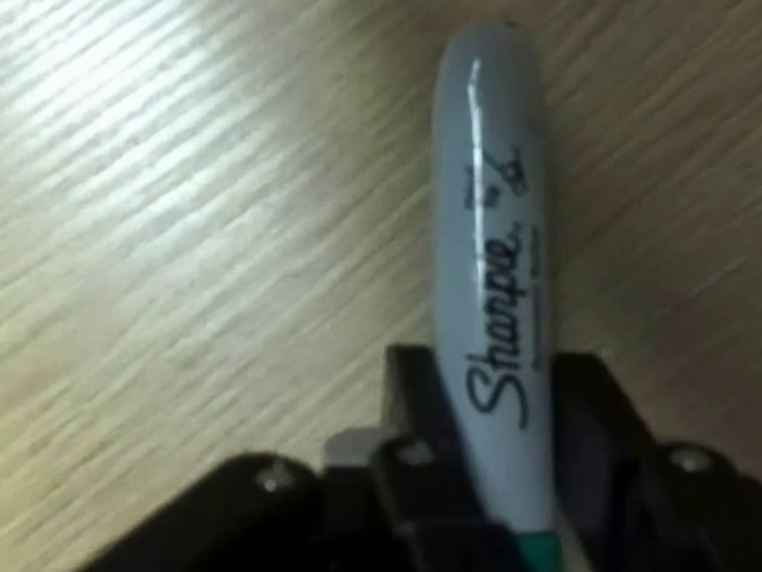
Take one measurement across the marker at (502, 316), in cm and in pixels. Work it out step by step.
Real span ≈ 1.8 cm
Edge pixels: (435, 319), (548, 315)
Span in the image = √((548 − 435)² + (319 − 315)²) = 113 px
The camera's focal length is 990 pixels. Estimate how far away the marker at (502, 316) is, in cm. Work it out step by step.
Distance from the camera = focal length × real span / span in the image = 990 × 1.8 / 113 = 15.8 cm
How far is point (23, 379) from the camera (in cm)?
19.7
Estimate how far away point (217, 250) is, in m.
0.197
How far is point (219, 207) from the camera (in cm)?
19.8
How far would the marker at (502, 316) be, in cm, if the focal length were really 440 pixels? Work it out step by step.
Distance from the camera = focal length × real span / span in the image = 440 × 1.8 / 113 = 7.0 cm
